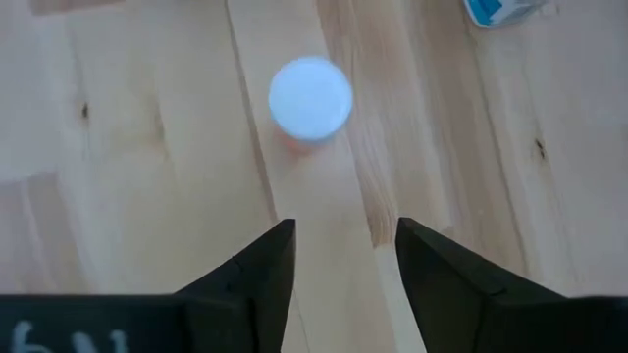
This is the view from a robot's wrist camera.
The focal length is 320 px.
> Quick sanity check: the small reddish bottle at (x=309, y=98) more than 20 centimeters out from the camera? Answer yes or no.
no
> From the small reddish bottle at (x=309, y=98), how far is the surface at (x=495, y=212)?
Looks like 12.6 centimeters.
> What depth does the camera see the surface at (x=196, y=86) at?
Approximately 15.5 centimeters.
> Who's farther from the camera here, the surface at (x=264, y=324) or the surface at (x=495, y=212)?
The more distant is the surface at (x=495, y=212).
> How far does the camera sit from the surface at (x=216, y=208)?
Looks like 15.5 centimeters.
